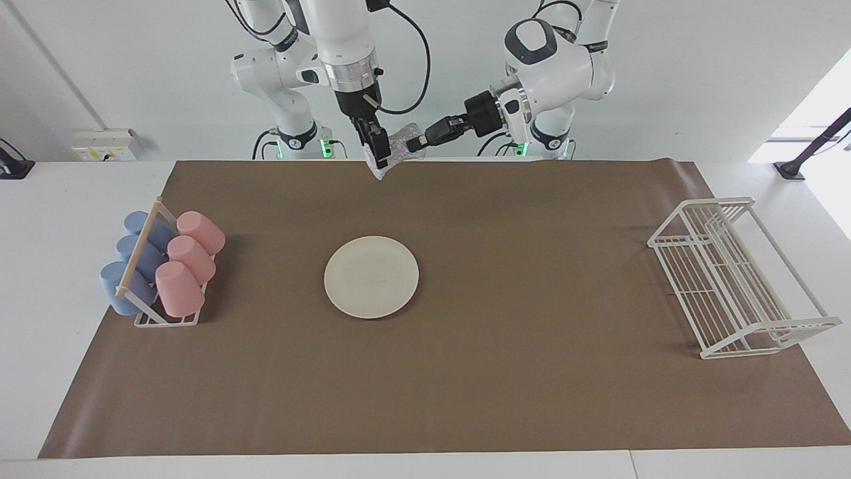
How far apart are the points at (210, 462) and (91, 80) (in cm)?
168.1
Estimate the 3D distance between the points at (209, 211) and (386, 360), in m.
0.649
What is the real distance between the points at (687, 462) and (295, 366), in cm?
80.3
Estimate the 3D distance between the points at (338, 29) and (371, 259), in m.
0.578
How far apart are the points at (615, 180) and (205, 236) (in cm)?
111.4
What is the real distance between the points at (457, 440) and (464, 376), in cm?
12.6
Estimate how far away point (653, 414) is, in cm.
83.2
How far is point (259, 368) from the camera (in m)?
0.876
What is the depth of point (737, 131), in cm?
201.8
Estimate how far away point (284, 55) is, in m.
1.067
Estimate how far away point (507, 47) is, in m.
0.752
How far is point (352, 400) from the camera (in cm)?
84.1
